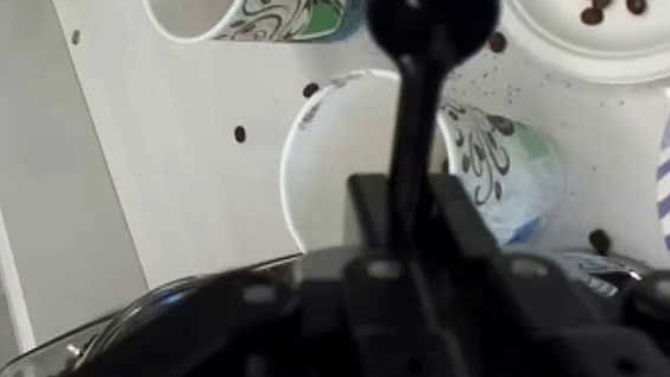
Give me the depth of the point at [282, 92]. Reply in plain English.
It's 0.536 m away.
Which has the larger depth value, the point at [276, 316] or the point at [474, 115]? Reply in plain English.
The point at [474, 115], I'd say.
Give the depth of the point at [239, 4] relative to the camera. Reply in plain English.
0.403 m or so.
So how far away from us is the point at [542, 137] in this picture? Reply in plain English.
It's about 0.418 m away.
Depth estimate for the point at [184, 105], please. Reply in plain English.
Close to 0.596 m.
